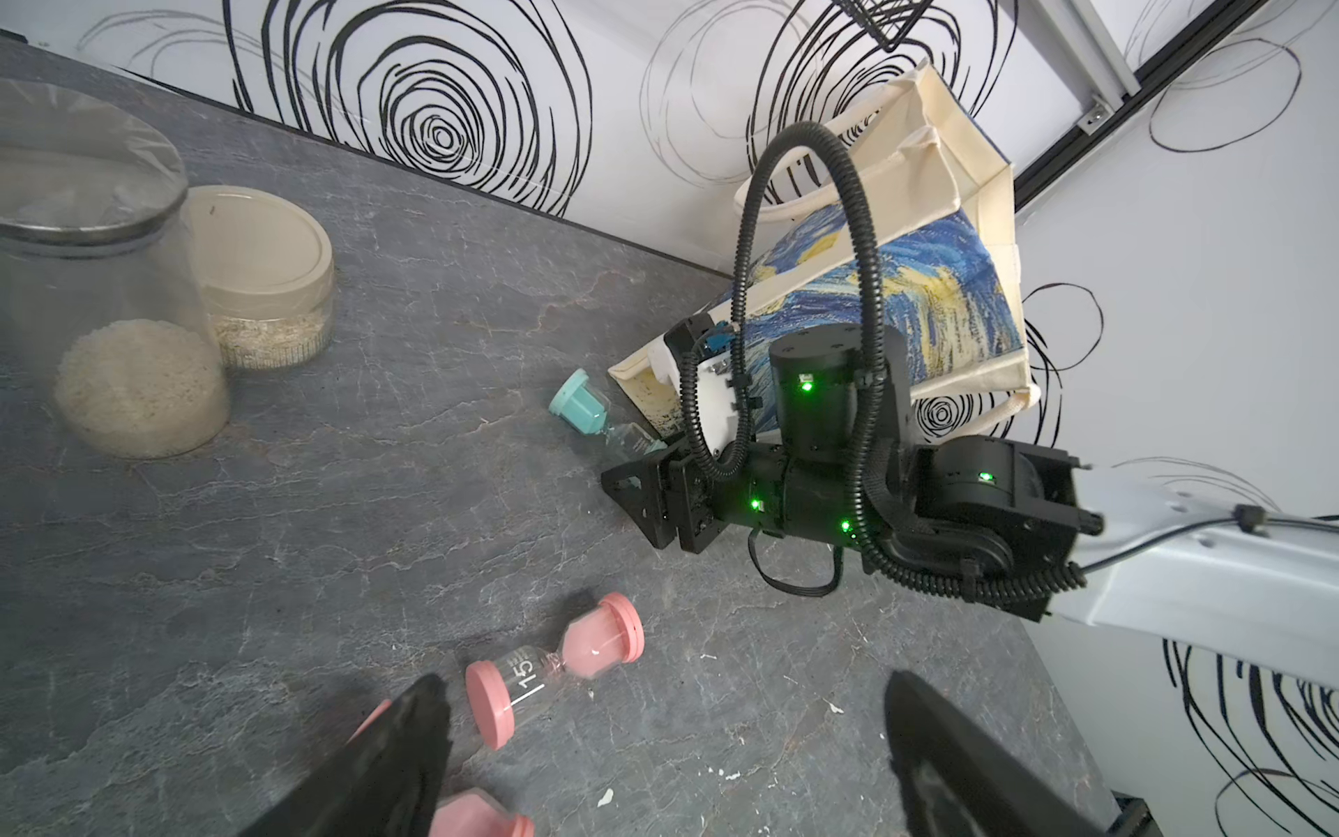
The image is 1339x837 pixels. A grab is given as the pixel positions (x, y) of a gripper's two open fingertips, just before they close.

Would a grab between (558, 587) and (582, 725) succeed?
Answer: Yes

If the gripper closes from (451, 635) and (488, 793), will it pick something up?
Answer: No

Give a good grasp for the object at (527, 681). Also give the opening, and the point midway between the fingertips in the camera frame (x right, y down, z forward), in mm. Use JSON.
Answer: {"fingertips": [[536, 625], [566, 708]], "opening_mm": 50, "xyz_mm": [-73, 145, 299]}

